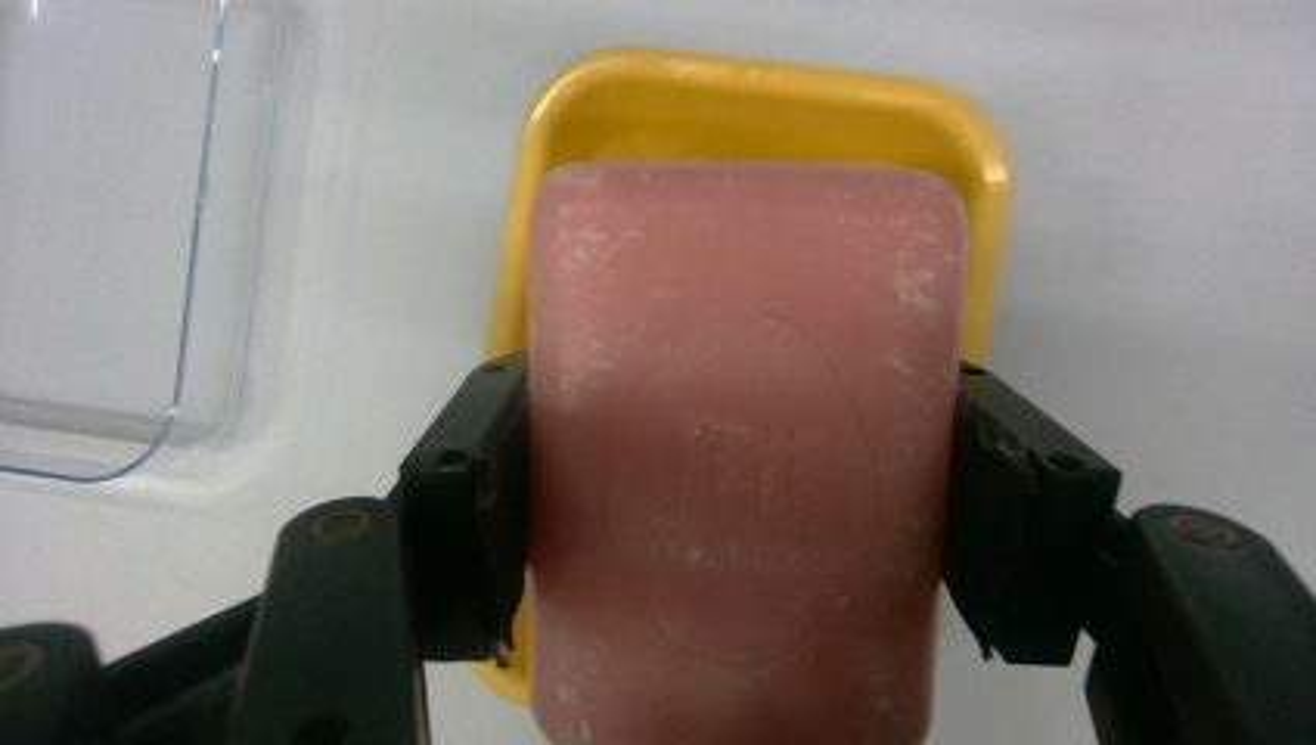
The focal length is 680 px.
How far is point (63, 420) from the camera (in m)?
0.181
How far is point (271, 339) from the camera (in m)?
0.175
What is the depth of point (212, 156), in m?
0.176
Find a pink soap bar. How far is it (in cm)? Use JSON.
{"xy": [746, 287], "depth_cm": 6.8}
